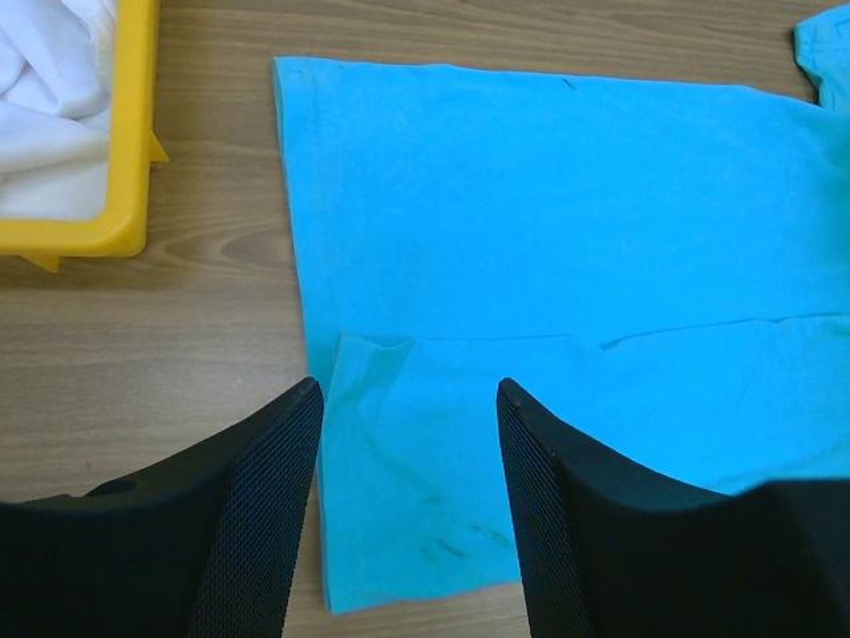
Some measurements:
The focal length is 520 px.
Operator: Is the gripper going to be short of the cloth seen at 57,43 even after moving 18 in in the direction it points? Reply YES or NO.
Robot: NO
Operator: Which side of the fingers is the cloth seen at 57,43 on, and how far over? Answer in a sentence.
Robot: I need to move sideways to line up with the cloth seen at 57,43, and the move is 6.8 in to the left.
